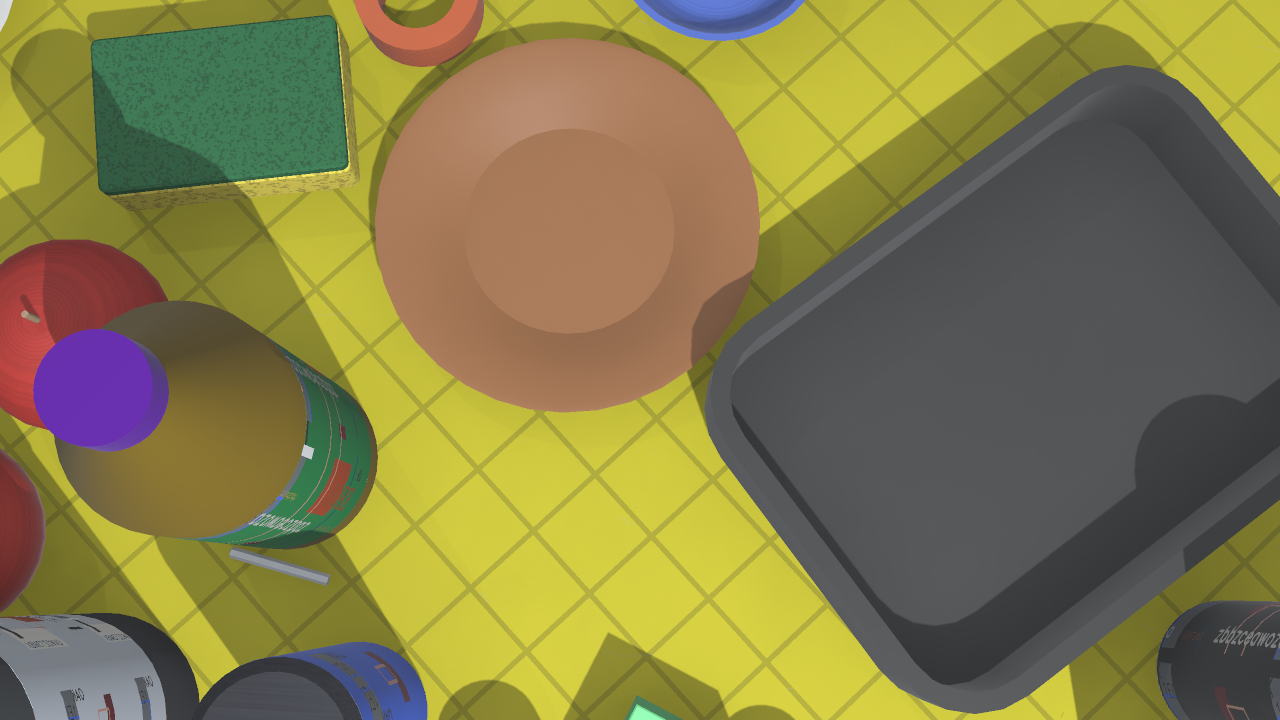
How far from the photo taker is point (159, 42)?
0.562 m

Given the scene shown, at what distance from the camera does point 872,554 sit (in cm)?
55.8

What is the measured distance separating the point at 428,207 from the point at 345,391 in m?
0.080

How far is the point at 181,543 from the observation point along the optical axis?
22.11 inches

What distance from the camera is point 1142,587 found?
20.27 inches

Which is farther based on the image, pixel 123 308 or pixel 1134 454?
pixel 1134 454

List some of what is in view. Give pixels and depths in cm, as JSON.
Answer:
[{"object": "tray", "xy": [1023, 392], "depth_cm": 56.8}, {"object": "bottle", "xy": [204, 430], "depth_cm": 39.6}]

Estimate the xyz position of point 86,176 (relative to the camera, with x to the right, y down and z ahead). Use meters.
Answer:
(-0.225, -0.074, 0.585)

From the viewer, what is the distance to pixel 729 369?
0.527 meters

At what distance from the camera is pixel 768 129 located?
58.8 cm

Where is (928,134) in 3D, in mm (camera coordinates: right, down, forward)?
(118, -92, 588)

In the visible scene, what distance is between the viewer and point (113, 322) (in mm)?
424

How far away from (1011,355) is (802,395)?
85 millimetres

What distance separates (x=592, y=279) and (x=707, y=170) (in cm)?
6.3

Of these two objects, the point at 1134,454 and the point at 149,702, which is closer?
the point at 149,702

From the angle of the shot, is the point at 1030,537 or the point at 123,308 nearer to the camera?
the point at 123,308

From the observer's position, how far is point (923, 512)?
0.561 m

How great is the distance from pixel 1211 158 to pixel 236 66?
37.6 cm
